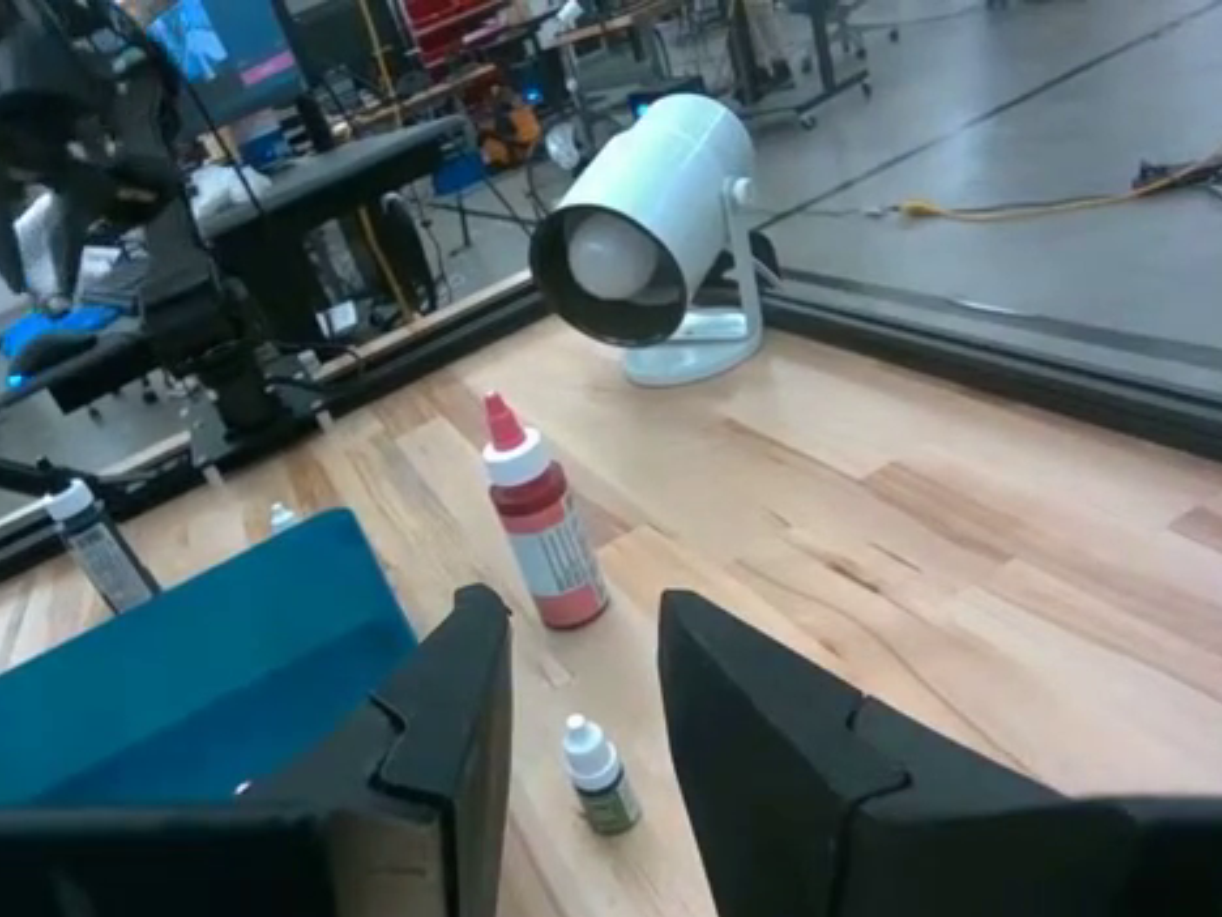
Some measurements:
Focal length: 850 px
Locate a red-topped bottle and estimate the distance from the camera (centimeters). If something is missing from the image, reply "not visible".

column 541, row 534, 37.8 centimeters

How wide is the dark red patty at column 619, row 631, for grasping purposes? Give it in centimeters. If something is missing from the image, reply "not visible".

not visible

